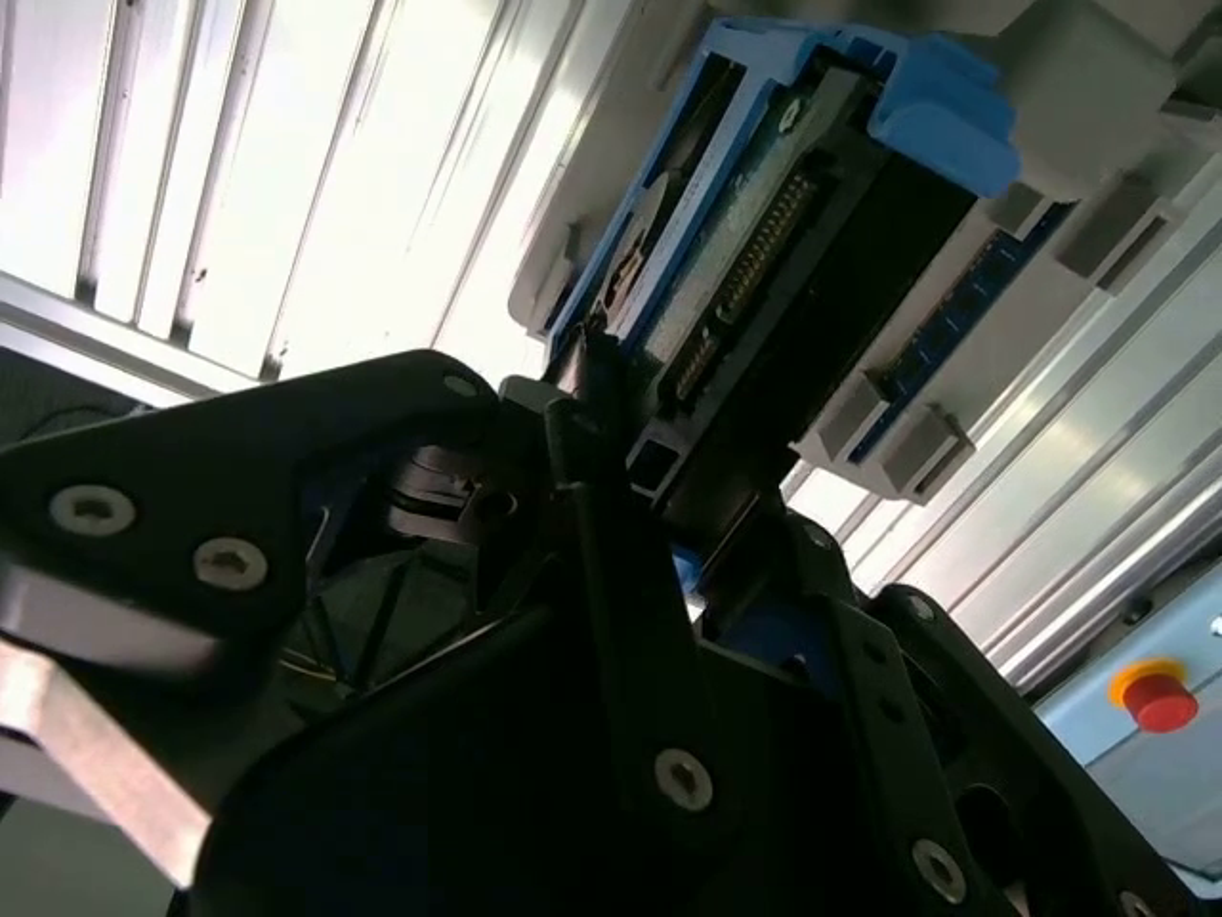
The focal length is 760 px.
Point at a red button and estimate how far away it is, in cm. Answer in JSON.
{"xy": [1159, 702], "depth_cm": 36.7}
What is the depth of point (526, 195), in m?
0.297
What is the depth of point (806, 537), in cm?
12.2
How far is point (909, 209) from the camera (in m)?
0.097
